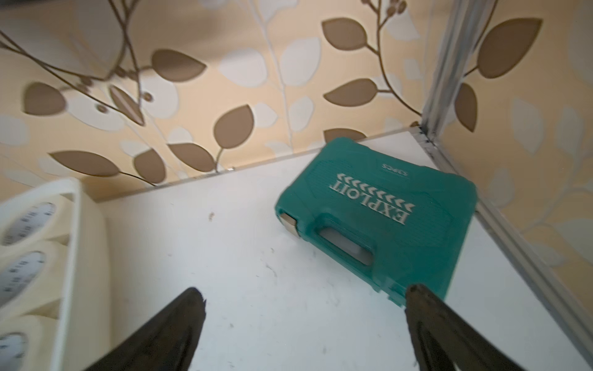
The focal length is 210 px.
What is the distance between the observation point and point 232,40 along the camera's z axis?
0.324 metres

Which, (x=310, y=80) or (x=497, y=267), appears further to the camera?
(x=310, y=80)

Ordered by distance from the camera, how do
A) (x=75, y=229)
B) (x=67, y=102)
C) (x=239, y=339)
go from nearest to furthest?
1. (x=239, y=339)
2. (x=75, y=229)
3. (x=67, y=102)

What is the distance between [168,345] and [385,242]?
24.3 centimetres

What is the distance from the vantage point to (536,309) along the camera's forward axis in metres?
0.237

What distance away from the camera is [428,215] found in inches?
10.68

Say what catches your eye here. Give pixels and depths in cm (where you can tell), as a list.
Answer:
- teal tool case (379, 218): 28.1 cm
- box (87, 245)

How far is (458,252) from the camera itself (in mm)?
240

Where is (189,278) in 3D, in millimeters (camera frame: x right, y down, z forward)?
(-172, 140, 328)

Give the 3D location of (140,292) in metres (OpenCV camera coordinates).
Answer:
(-0.248, 0.160, 0.324)

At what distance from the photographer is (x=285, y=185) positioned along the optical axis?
16.78 inches

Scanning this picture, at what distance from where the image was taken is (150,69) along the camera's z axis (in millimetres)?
331

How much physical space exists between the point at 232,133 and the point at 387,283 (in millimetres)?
360

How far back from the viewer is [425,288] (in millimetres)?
89

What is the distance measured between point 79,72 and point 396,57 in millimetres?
519

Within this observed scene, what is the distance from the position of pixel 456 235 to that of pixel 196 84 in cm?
43.7

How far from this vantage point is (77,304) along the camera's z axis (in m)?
0.249

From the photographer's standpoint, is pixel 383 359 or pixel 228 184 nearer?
pixel 383 359
